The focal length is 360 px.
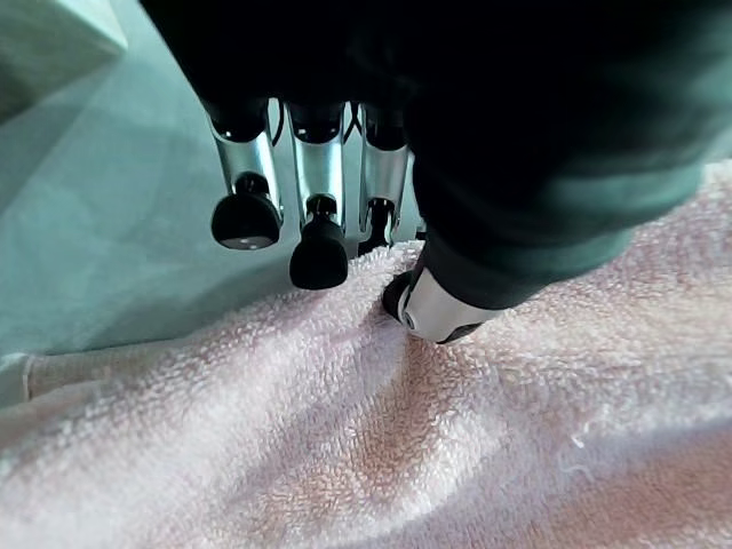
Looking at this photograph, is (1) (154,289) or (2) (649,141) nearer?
(2) (649,141)

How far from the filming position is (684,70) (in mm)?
39

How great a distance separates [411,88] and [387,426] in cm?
9.1

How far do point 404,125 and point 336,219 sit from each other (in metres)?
0.063

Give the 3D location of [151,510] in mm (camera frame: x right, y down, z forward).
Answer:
(-69, 68, 112)

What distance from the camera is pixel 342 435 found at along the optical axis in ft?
0.363

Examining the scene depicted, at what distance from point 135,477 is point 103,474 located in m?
0.011

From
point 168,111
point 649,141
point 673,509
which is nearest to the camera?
point 649,141

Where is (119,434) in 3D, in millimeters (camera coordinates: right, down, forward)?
(-78, 43, 111)

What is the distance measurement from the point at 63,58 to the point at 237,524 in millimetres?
141

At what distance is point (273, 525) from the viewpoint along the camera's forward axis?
10.9cm

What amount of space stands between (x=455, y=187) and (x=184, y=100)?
0.133 m

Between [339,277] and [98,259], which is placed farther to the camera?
[98,259]

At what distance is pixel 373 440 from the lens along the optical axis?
0.110 metres

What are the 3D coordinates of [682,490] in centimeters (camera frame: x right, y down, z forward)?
(9.1, 5.8, 10.4)

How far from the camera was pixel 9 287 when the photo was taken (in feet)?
0.529

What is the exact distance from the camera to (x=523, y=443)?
0.105 m

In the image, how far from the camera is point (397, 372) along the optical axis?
11.1 centimetres

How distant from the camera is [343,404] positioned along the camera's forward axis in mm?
111

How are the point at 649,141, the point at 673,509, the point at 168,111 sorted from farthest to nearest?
the point at 168,111 > the point at 673,509 > the point at 649,141

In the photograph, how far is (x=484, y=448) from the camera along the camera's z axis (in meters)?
0.106

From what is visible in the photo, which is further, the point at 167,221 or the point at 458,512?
the point at 167,221
